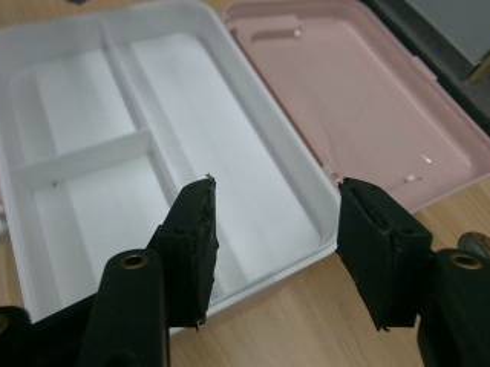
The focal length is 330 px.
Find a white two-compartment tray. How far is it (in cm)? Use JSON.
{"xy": [132, 109], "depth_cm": 22.4}
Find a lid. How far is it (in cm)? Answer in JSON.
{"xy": [389, 135], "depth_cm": 26.8}
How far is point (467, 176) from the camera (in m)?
0.256
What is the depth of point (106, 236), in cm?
18.2
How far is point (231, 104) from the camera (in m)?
0.237
